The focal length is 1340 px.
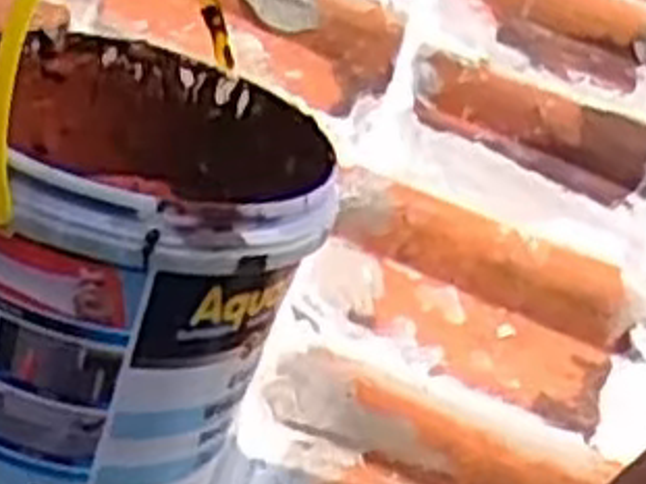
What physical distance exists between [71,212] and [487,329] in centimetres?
44.2

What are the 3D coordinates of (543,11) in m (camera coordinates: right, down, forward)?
(0.207, -0.217, 1.263)

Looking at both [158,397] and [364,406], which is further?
[364,406]

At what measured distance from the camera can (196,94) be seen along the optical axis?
0.761 metres

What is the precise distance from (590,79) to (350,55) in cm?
23.5

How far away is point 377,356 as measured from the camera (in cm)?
87.6

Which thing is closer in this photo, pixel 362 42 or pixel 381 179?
pixel 381 179

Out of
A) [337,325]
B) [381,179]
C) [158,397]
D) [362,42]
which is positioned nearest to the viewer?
[158,397]

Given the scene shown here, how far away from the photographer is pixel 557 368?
36.42 inches

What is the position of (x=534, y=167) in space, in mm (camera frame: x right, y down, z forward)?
(170, -60, 1081)

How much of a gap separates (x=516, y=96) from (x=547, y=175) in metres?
0.079

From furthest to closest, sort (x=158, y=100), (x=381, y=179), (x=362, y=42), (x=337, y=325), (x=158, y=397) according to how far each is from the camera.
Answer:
(x=362, y=42), (x=381, y=179), (x=337, y=325), (x=158, y=100), (x=158, y=397)

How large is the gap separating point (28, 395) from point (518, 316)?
43.4cm

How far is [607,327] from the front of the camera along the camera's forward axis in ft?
3.123

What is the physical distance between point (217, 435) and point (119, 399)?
3.11 inches

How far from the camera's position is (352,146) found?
3.375 ft

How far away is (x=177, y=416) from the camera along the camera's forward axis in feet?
2.126

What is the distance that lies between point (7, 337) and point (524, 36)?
0.744 metres

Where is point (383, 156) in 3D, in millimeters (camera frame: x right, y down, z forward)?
(47, -66, 1037)

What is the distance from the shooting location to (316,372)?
82.4 centimetres

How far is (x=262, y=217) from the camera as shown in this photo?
1.957 ft

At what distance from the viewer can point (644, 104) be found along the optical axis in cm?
121.5
